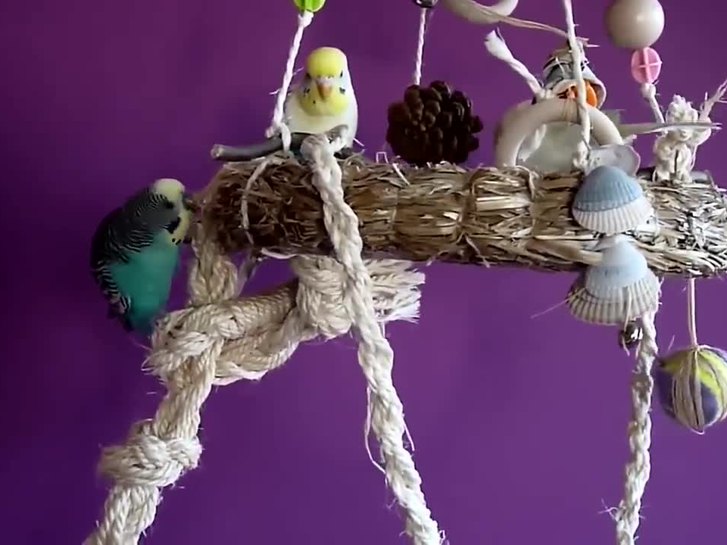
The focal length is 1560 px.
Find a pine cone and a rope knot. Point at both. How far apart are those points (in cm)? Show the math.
Pine cone: at (432, 125), depth ≈ 80.4 cm
Rope knot: at (150, 458), depth ≈ 77.5 cm
Difference across the image ≈ 22.0 cm
Depth difference = 80.4 - 77.5 = 2.9 cm
Distance = √(difference across the image² + depth difference²) = √(22.0² + 2.9²) = 22.2 cm
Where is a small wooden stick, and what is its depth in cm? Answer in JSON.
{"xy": [263, 148], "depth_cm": 80.1}
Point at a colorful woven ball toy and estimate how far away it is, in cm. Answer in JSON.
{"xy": [697, 386], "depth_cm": 80.1}
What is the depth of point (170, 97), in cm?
105.3
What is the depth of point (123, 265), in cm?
81.8
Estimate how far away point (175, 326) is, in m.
0.796
